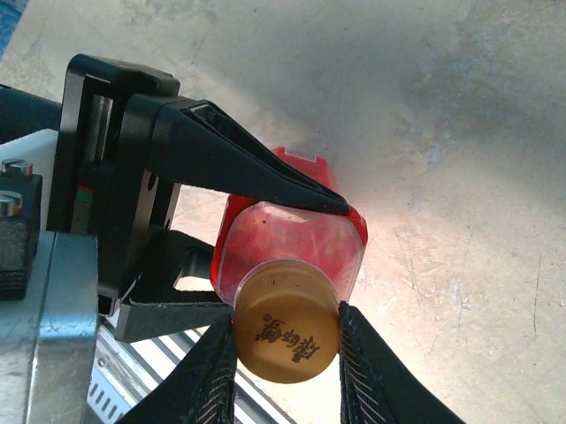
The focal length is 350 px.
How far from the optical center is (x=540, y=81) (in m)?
0.26

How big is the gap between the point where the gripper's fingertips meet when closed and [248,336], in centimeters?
1.3

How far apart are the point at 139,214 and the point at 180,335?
269 millimetres

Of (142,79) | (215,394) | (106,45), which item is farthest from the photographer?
(106,45)

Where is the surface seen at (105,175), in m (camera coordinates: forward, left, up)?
(0.108, 0.056, 0.011)

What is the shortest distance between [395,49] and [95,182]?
273 mm

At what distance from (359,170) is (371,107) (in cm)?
5.5

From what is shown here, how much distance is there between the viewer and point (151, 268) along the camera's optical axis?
0.15 metres

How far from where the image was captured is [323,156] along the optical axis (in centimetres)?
30.8

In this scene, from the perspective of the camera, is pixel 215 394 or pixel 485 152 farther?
pixel 485 152

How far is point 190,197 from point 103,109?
9.75 inches

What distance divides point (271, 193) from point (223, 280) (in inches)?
1.49

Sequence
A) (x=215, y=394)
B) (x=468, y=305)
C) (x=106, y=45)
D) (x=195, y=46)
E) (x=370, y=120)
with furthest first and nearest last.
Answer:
1. (x=106, y=45)
2. (x=195, y=46)
3. (x=370, y=120)
4. (x=468, y=305)
5. (x=215, y=394)

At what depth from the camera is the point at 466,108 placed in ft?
0.89

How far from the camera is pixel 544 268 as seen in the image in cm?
24.8

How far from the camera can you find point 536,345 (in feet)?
0.81

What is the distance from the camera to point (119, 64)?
0.348ft

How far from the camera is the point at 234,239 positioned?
12.6 cm

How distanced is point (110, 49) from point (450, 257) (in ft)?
1.38

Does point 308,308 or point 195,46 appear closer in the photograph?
point 308,308

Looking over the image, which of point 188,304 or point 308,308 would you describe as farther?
point 188,304

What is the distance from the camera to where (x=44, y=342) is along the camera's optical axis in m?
0.06

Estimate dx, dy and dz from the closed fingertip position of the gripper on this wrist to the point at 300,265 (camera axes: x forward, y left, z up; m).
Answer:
(0.002, -0.003, 0.017)

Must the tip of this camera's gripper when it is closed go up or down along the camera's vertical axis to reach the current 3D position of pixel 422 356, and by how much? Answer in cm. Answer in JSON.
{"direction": "down", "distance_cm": 8.3}

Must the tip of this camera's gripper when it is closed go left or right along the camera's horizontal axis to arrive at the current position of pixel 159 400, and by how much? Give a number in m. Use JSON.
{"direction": "left", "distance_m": 0.022}

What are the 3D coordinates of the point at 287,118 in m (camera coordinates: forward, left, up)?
(0.321, -0.004, 0.085)

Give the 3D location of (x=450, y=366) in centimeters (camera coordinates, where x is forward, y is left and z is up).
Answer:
(26.4, -12.9, -12.0)
